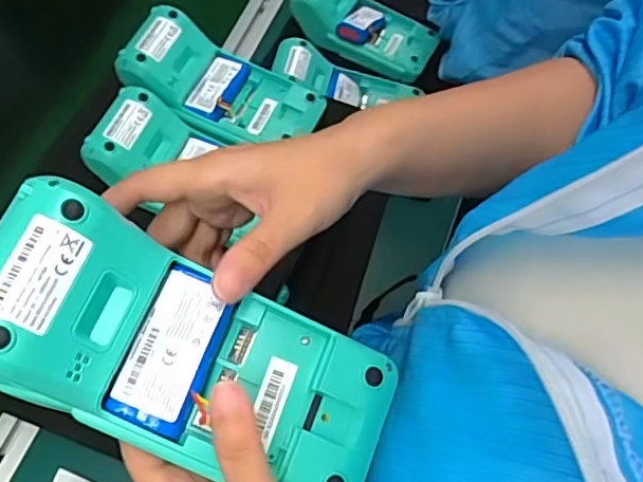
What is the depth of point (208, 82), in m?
0.51
